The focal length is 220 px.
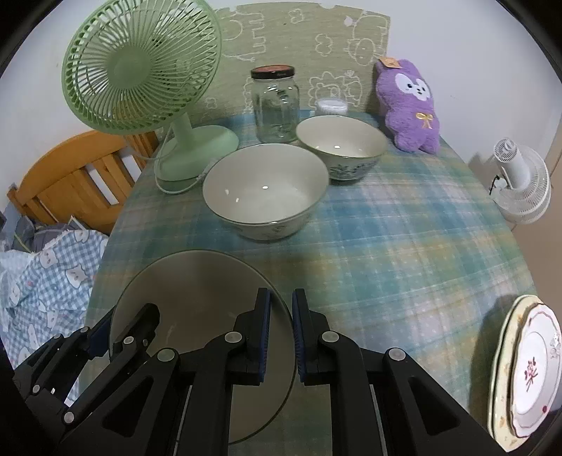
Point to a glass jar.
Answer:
(276,105)

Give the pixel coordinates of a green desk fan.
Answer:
(140, 70)

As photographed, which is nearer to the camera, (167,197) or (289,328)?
(289,328)

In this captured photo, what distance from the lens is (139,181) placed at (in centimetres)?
33.8

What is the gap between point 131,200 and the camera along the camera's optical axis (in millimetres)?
309

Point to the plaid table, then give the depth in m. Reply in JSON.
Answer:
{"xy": [403, 245], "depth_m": 0.228}

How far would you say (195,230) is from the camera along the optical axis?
0.852 feet

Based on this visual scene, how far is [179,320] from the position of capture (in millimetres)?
149

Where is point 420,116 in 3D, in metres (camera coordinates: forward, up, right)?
(0.294, 0.235, 0.267)

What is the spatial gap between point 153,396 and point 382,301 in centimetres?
20.6

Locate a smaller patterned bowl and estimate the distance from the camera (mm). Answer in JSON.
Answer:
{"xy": [340, 143], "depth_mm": 291}

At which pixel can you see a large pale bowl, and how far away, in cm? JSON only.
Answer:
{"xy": [197, 298], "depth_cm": 15.1}

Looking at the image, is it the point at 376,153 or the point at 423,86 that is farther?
the point at 423,86

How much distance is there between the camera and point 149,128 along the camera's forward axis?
22.9cm

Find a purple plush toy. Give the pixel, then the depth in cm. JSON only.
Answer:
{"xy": [409, 105], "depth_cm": 29.3}

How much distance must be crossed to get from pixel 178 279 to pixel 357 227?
20.0 centimetres

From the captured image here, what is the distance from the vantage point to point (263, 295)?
0.111 metres

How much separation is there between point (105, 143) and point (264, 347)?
1.998ft

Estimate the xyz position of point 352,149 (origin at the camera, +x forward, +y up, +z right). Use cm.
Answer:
(28.9, 13.4, 10.8)

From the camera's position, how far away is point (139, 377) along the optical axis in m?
0.050

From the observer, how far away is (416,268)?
21.0cm

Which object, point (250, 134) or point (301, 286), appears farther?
point (250, 134)

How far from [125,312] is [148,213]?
0.691 feet
